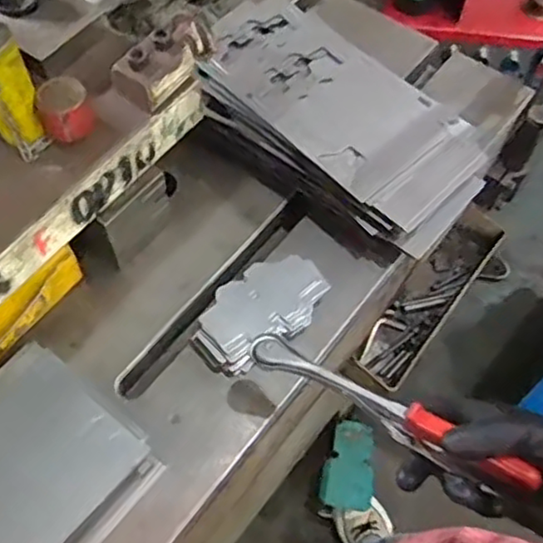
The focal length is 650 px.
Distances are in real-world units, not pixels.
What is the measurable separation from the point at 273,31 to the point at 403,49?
0.203m

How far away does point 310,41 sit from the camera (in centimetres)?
71.0

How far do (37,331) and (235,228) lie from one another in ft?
0.714

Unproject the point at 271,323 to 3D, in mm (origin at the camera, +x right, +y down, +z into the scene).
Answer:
(0, 47, 582)

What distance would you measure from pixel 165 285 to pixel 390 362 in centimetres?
38.3

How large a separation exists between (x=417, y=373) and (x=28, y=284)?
4.497ft

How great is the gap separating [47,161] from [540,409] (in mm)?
1033

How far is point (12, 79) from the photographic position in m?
0.488

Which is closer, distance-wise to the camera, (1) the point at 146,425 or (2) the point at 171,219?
(1) the point at 146,425

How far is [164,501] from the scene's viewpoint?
522 mm

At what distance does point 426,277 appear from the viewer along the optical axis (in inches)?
37.67

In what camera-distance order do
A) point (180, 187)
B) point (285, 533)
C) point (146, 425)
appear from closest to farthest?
1. point (146, 425)
2. point (180, 187)
3. point (285, 533)

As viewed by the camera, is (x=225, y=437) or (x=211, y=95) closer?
(x=225, y=437)

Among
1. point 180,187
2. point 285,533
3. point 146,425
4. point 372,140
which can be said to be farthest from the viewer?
point 285,533

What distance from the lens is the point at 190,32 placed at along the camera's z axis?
0.575 meters

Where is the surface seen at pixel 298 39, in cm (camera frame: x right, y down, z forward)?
(2.9, -25.0, 71.2)

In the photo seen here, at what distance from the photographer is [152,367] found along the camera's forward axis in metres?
0.592

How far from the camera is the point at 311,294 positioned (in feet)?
1.962

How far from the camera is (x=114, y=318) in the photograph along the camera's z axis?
24.03 inches

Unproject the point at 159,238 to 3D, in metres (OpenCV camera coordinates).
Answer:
(-0.115, -0.034, 0.670)

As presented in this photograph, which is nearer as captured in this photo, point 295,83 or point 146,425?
point 146,425

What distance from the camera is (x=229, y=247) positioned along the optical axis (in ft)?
2.161

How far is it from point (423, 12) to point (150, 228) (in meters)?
0.796
